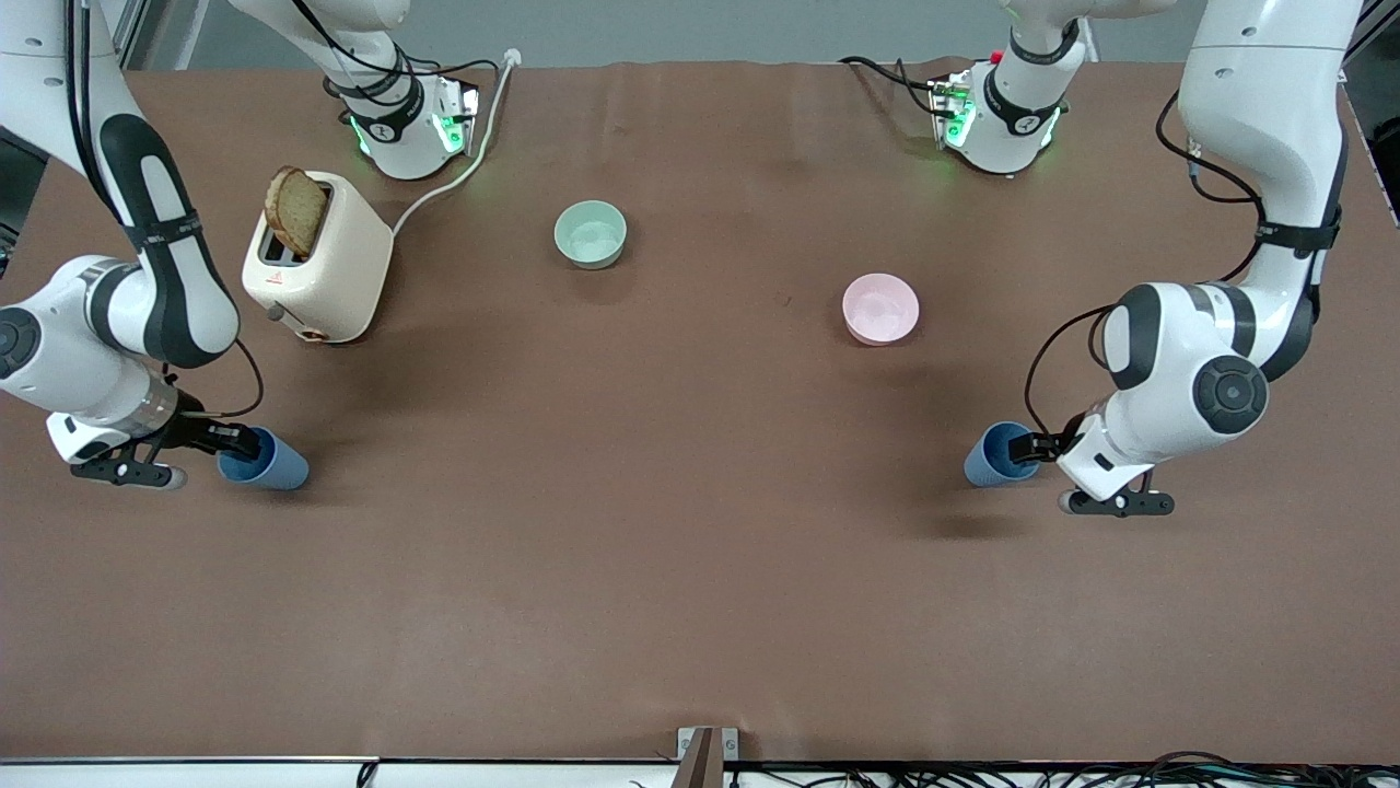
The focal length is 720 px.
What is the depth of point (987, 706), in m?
0.97
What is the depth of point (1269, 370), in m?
0.71
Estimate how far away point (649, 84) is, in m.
1.36
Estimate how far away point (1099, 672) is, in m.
0.99
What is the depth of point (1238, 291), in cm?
70.3
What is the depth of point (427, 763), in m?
0.97
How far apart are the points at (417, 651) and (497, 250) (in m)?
0.66
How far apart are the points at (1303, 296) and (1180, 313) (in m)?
0.12
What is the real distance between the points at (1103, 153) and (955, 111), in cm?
27.9
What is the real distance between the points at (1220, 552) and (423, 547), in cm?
116.3
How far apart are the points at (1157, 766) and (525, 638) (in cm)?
86.6
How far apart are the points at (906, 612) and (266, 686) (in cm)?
90.2
